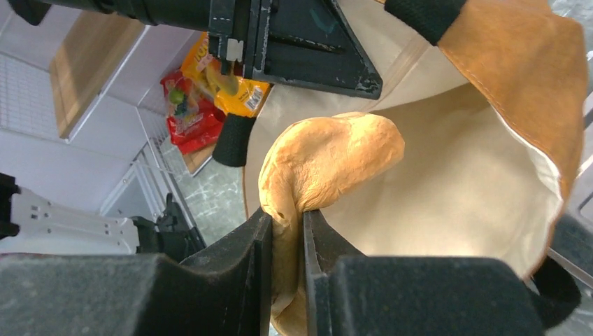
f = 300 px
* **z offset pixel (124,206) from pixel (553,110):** 606 millimeters
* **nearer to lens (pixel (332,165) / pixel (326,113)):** pixel (332,165)
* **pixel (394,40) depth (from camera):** 171 millimeters
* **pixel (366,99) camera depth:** 188 millimeters
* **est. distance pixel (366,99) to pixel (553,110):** 94 millimeters
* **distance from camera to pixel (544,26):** 152 millimeters
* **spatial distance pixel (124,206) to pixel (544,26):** 843 millimeters
